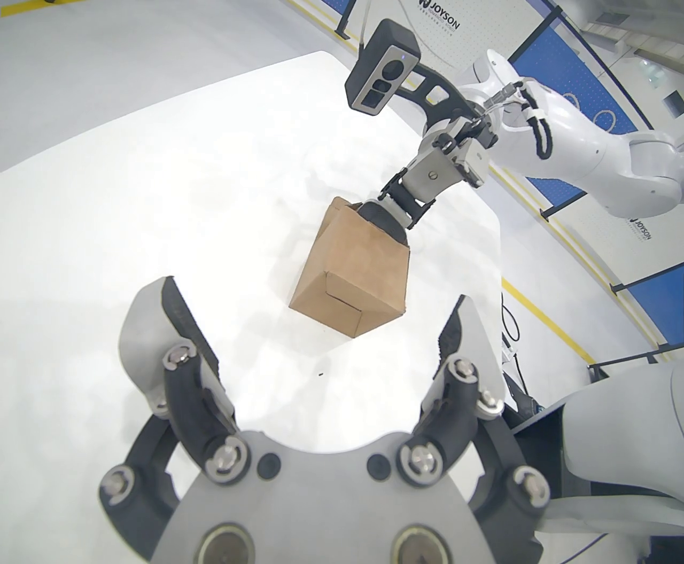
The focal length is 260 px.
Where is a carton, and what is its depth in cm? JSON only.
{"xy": [352, 267], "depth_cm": 21.4}
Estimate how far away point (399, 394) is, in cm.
27.8
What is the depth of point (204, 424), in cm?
6.8
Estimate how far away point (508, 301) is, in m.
1.669
